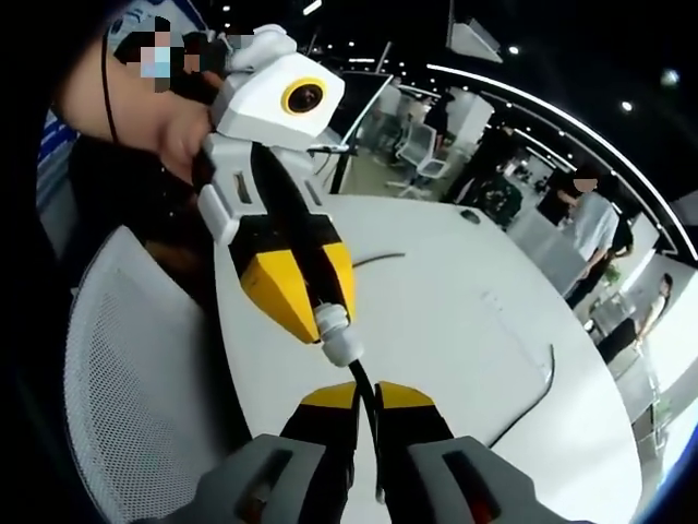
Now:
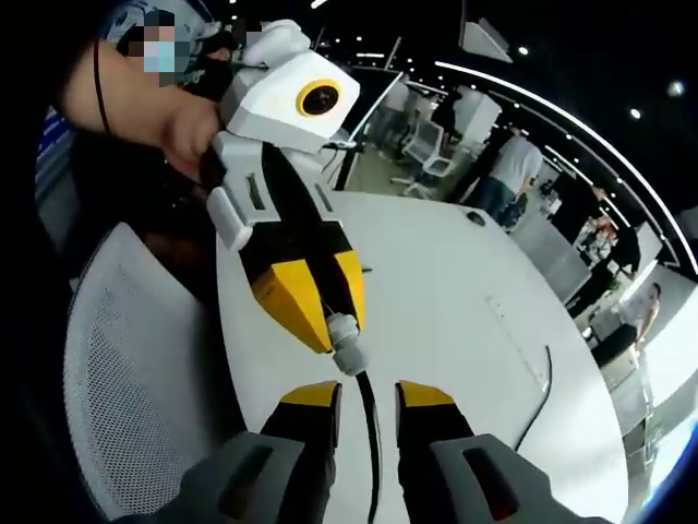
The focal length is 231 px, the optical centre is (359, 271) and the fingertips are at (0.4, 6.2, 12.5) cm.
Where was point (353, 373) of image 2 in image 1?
[345, 363]
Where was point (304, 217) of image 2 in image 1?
[292, 210]
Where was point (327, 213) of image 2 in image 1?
[316, 207]
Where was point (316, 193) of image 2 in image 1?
[305, 189]
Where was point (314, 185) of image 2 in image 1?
[303, 181]
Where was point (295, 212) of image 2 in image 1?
[282, 205]
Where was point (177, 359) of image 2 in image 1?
[177, 363]
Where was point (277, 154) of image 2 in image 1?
[266, 153]
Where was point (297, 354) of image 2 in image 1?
[296, 354]
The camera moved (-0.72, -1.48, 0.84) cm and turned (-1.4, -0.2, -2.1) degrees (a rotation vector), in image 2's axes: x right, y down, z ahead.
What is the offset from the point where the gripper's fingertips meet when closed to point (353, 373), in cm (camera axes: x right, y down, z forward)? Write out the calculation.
Same point in image 1: (345, 363)
Lens distortion: too large to triangulate
Depth ~ 11.4 cm
Right of the camera ~ -0.3 cm
Down from the camera ~ 5.4 cm
From the fingertips = (right, down, depth) - fingertips = (-0.3, 5.4, 11.4) - (0.4, 6.2, 12.5) = (-0.7, -0.8, -1.1) cm
Would the fingertips close on that exact spot? yes
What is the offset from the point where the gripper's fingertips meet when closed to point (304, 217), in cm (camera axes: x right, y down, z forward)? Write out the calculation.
Same point in image 1: (292, 210)
Lens distortion: too large to triangulate
Depth ~ 13.9 cm
Right of the camera = (x - centre x) * depth / focal length = (304 - 359) * 13.9 / 231 = -3.3 cm
Down from the camera = (y - centre y) * depth / focal length = (217 - 271) * 13.9 / 231 = -3.2 cm
From the fingertips = (right, down, depth) - fingertips = (-3.3, -3.2, 13.9) - (0.4, 6.2, 12.5) = (-3.7, -9.4, 1.4) cm
Would the fingertips close on that exact spot? no
